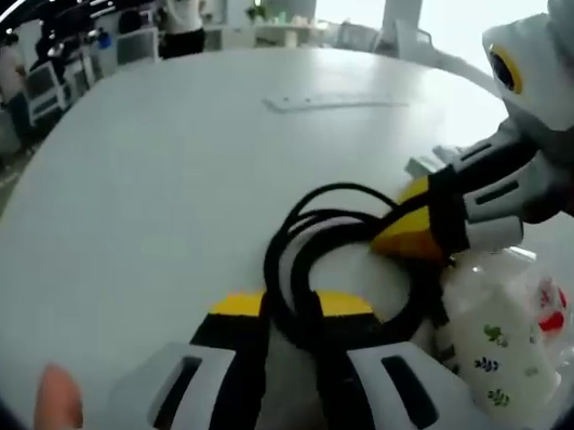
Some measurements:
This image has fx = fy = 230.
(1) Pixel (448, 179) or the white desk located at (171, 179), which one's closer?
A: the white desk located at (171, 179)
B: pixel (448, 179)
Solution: B
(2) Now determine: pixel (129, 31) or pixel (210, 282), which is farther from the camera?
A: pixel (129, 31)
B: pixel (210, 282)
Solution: A
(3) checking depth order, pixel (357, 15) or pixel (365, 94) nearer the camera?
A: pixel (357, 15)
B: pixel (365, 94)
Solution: B
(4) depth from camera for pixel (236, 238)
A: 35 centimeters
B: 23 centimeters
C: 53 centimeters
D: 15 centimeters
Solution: D
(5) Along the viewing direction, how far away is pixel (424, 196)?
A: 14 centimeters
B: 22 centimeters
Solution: A
